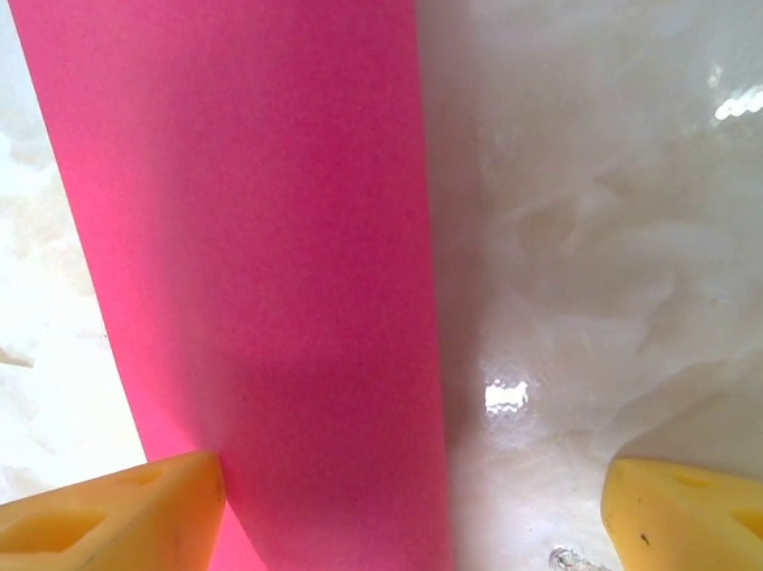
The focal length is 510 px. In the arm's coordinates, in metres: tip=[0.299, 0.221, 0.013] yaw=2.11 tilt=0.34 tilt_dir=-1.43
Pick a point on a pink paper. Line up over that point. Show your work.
Pink paper: pixel (232, 107)
Going straight down, the gripper lands at: (420, 475)
Gap right in the picture ~ -0.025 m
Gap up in the picture ~ 0.064 m
Picture right, in the arm's axes = (cos(yaw), sin(yaw)) = (cos(2.11), sin(2.11)) = (-0.513, 0.858)
Picture up, in the arm's axes = (-sin(yaw), cos(yaw)) = (-0.858, -0.513)
Move = gap right * picture right + gap up * picture up = -0.025 * (-0.513, 0.858) + 0.064 * (-0.858, -0.513) = (-0.042, -0.054) m
New position = tip + move = (0.299, 0.221) + (-0.042, -0.054) = (0.257, 0.167) m
Distance to move = sqrt((-0.042)**2 + (-0.054)**2) = 0.068 m
Lined up to begin with (within 0.02 m)? 0.068 >= 0.02, so no
